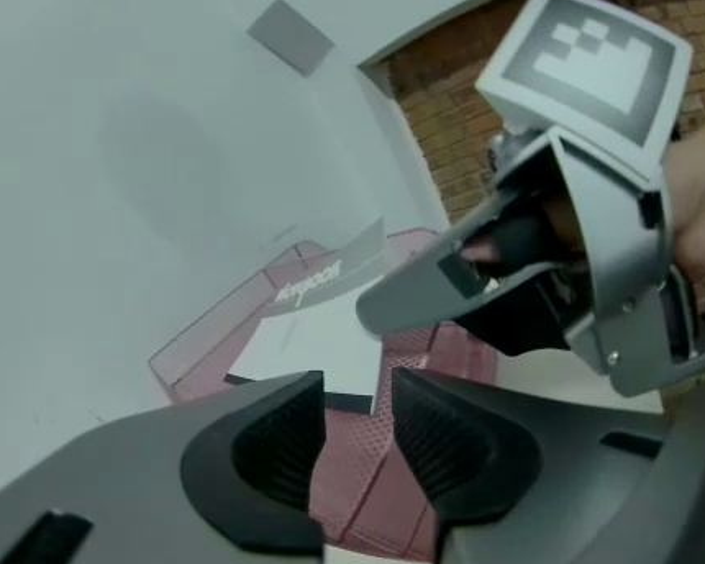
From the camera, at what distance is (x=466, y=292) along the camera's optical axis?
3.72 inches

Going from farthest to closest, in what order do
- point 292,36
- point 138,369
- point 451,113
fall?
point 451,113
point 292,36
point 138,369

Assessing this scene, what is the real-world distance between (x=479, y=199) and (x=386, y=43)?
56.2 cm

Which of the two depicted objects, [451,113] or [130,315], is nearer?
[130,315]

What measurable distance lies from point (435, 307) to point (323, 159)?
640 millimetres

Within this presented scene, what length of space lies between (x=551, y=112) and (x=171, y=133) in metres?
0.52

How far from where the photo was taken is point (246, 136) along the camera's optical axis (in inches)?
17.76

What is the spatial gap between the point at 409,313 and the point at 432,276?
23 millimetres

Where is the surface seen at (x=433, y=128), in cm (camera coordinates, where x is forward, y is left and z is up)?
(68.8, -26.4, 49.5)

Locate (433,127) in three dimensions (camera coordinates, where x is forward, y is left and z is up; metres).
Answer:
(0.685, -0.263, 0.499)

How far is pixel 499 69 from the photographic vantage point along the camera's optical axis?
6.3 centimetres

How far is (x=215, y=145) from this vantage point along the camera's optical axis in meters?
0.40

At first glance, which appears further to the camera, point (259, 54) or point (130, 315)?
point (259, 54)

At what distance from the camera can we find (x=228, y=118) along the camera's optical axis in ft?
1.38

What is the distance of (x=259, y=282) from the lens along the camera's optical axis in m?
0.41

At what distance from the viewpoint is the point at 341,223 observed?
0.65 meters

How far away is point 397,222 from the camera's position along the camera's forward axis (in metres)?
0.74

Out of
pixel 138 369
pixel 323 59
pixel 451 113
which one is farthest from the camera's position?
pixel 451 113

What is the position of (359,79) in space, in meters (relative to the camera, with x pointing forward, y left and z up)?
(0.569, -0.018, 0.574)

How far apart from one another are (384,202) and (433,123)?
1.037 ft

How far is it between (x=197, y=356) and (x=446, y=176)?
83.7 cm

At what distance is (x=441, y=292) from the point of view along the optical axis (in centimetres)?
10.0
